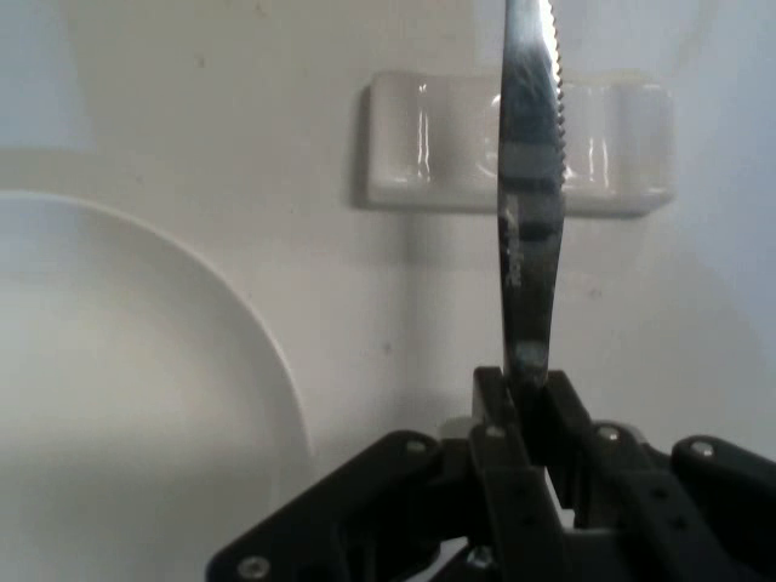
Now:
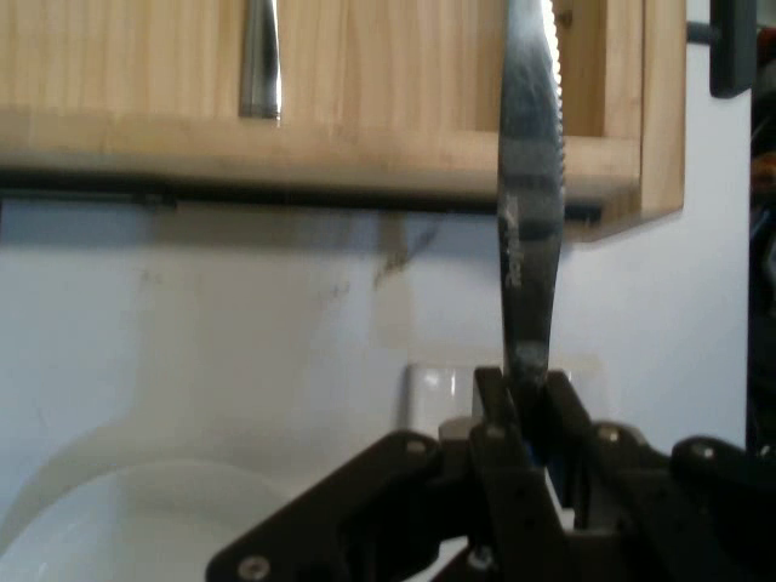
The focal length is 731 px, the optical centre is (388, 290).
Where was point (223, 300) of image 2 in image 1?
out of view
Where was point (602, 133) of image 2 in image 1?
out of view
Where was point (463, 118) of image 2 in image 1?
out of view
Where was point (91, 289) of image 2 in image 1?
out of view
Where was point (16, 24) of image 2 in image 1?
out of view
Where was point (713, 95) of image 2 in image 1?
out of view
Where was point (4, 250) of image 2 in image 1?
out of view
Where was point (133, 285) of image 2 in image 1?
out of view
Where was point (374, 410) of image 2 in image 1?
[323, 149]
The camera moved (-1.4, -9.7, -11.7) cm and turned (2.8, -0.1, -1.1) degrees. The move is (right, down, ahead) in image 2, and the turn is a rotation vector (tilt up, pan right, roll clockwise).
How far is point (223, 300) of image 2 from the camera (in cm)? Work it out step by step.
Match in image 1: out of view, so can't triangulate
Depth by eye ≈ 37.0 cm
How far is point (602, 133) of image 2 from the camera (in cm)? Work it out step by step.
Match in image 1: out of view, so can't triangulate
Depth by eye ≈ 28.0 cm
